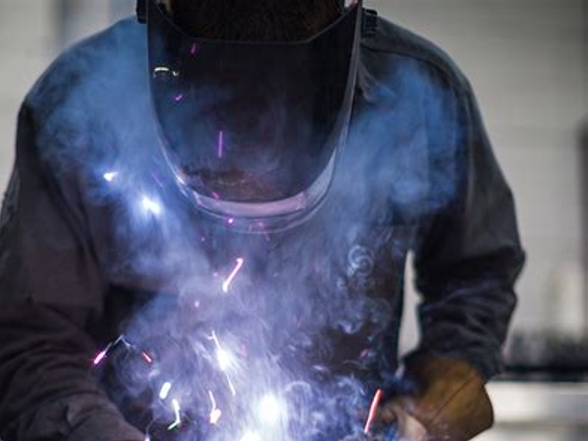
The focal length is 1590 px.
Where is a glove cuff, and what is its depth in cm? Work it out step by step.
Position in the image: (446, 401)
Edge pixels: (419, 355), (469, 440)
Size in pixels = √((469 - 419)² + (440 - 355)²) = 99 px
True size ≈ 11.1 cm
Distance = focal length · true size / size in pixels = 1590 · 11.1 / 99 = 178.3 cm
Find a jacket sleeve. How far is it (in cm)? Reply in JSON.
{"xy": [44, 323], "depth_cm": 171.4}
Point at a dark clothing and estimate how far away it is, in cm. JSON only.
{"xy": [172, 257], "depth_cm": 173.3}
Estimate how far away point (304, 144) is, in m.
1.545
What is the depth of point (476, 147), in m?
1.807
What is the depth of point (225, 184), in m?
1.555
